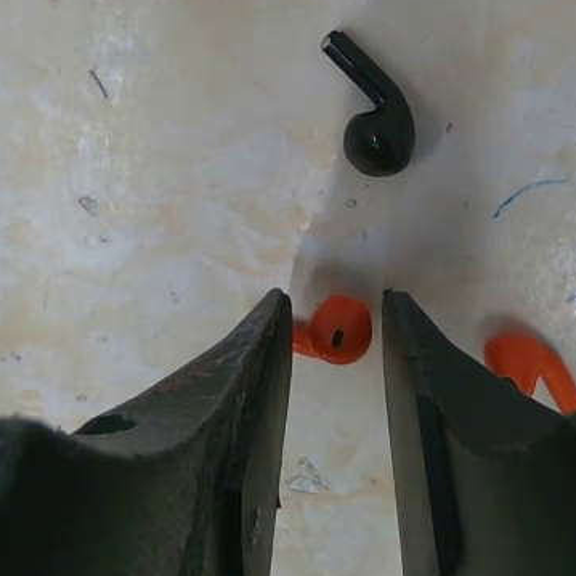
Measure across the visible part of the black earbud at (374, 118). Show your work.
Real span: about 2.8 cm
Edge pixels: (359, 48), (387, 175)
Apparent span = sqrt((387 - 359)^2 + (175 - 48)^2) = 130 px
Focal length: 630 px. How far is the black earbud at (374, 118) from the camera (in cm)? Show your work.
Distance from the camera = focal length * real span / apparent span = 630 * 2.8 / 130 = 13.6 cm
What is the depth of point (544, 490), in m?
0.042
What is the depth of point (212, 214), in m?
0.155
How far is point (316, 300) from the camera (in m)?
0.157
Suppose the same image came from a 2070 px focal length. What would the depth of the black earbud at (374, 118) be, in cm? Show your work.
Distance from the camera = focal length * real span / apparent span = 2070 * 2.8 / 130 = 44.6 cm
